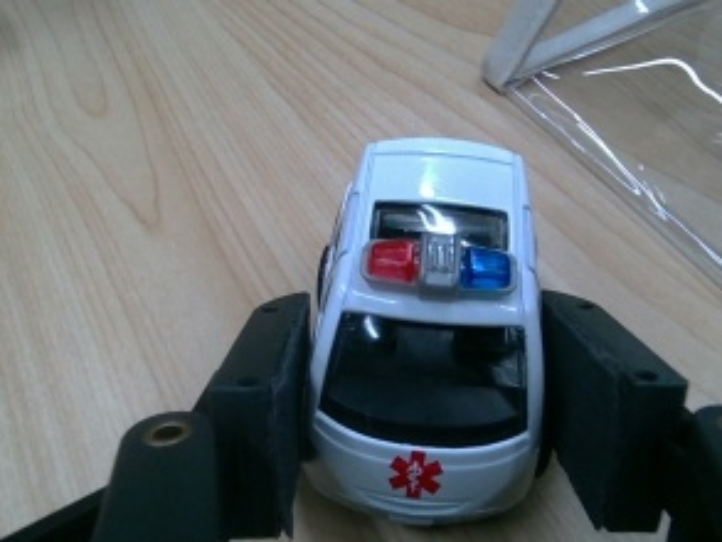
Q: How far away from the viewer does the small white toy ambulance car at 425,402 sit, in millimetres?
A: Depth: 76 mm.
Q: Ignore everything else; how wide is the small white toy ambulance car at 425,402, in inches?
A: The small white toy ambulance car at 425,402: about 1.3 in.
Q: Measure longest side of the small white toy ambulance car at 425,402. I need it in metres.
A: Roughly 0.061 m.
